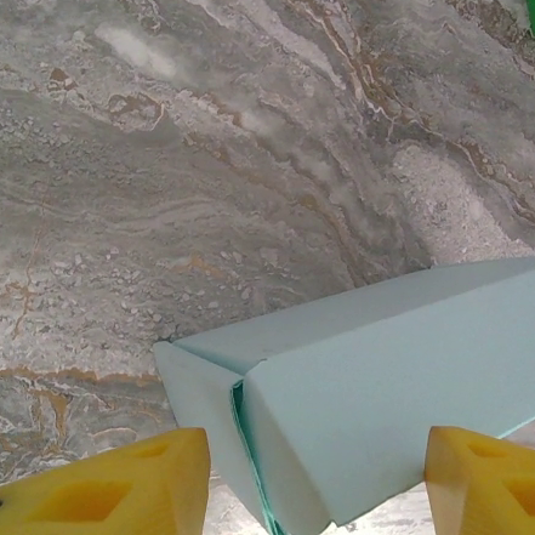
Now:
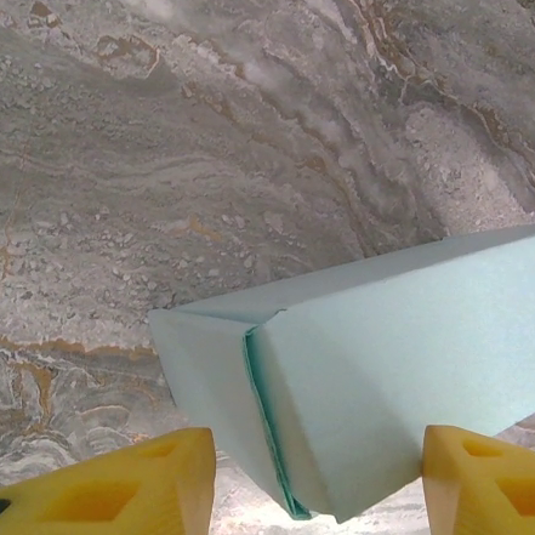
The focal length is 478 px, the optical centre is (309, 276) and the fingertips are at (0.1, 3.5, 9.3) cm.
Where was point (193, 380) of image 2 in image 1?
[192, 406]
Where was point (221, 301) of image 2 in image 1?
[217, 339]
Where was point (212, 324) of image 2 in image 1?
[206, 369]
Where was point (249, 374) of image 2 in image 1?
[236, 421]
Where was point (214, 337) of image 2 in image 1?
[207, 383]
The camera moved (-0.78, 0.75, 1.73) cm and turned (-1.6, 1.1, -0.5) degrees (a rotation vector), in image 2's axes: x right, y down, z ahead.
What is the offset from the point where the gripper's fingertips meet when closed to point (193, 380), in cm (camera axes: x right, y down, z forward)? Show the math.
Same point in image 1: (192, 406)
Lens distortion: small
With the camera's turn undone = (192, 406) rotated by (1.6, -1.1, 0.5) degrees = (182, 391)
Disparity in x = 182 - 193 = -11 px
Pixels from centre = 182 - 309 = -127 px
Depth = (focal length * move right - pixels from centre * move ahead) / disparity = (478 * (-0.78) - (-127) * 1.73) / (-11) = (-372.84 - (-219.71)) / (-11) = -153.13 / (-11) = 13.9 cm
Right of the camera = (x - centre x) * depth / focal length = (193 - 309) * 13.9 / 478 = -3.4 cm
Down from the camera = (y - centre y) * depth / focal length = (380 - 276) * 13.9 / 478 = 3.0 cm
Offset = (right, down, depth) - fingertips = (-3.4, 3.0, 13.9) - (0.1, 3.5, 9.3) = (-3.5, -0.5, 4.6) cm
Between the fingers? no
